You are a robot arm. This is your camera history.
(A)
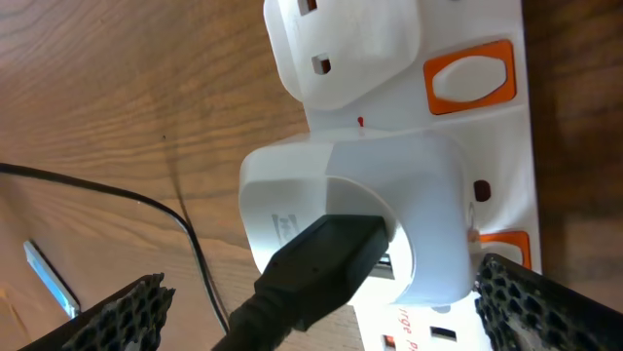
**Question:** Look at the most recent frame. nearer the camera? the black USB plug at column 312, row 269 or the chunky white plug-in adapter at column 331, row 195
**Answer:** In the depth comparison of the black USB plug at column 312, row 269 and the chunky white plug-in adapter at column 331, row 195, the closer one is the black USB plug.

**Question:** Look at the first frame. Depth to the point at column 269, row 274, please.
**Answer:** The distance from the camera to the point at column 269, row 274 is 2.2 inches.

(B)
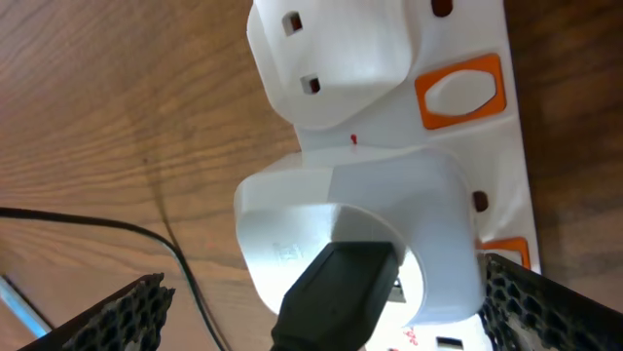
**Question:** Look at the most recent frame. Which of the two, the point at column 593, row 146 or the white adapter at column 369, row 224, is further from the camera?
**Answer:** Out of the point at column 593, row 146 and the white adapter at column 369, row 224, the one further from the camera is the point at column 593, row 146.

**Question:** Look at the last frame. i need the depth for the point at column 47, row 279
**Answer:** Seen from the camera, the point at column 47, row 279 lies at a depth of 15.2 inches.

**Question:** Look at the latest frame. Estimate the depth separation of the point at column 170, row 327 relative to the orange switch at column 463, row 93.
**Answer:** Seen from the camera, the point at column 170, row 327 lies further off than the orange switch at column 463, row 93 by about 7.4 inches.

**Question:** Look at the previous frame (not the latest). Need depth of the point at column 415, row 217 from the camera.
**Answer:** The point at column 415, row 217 appears at a camera distance of 2.6 inches.

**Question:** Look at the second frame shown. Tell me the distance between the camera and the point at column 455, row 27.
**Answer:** The image puts the point at column 455, row 27 at a depth of 3.1 inches.

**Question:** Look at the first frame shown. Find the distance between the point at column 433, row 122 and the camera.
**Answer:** Measured from the camera, the point at column 433, row 122 is 3.5 inches away.

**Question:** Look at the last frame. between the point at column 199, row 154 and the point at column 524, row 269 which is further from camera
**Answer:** Looking at the point at column 199, row 154 and the point at column 524, row 269, the one further back is the point at column 199, row 154.

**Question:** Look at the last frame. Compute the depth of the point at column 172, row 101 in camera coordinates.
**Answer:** The estimated depth of the point at column 172, row 101 from the camera is 6.6 inches.

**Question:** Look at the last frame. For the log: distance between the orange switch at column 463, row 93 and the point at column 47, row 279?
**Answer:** The actual distance between the orange switch at column 463, row 93 and the point at column 47, row 279 is close to 19.5 inches.

